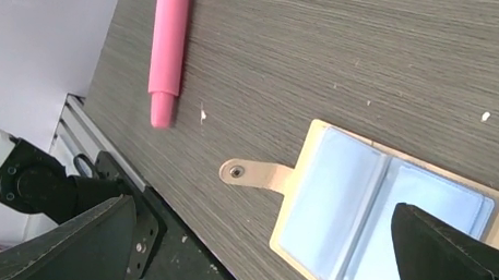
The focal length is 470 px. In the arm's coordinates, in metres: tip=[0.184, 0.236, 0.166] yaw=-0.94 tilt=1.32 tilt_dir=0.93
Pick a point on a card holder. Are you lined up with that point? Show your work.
Card holder: at (348, 212)
Where the gripper would land if lowered straight down: (479, 250)
Offset right in the picture ≈ -0.073 m
Offset up in the picture ≈ 0.029 m
Picture right, in the arm's axes = (cos(yaw), sin(yaw)) = (cos(-0.94), sin(-0.94)) = (0.590, -0.808)
Picture up, in the arm's axes = (-sin(yaw), cos(yaw)) = (0.808, 0.590)
Move = offset right × picture right + offset up × picture up = -0.073 × (0.590, -0.808) + 0.029 × (0.808, 0.590) = (-0.020, 0.076) m
Target = tip + move = (0.184, 0.236) + (-0.020, 0.076) = (0.164, 0.312) m
Length of the move = √((-0.020)² + 0.076²) = 0.079 m
Lined up (within 0.02 m)? 0.079 ≥ 0.02, so no
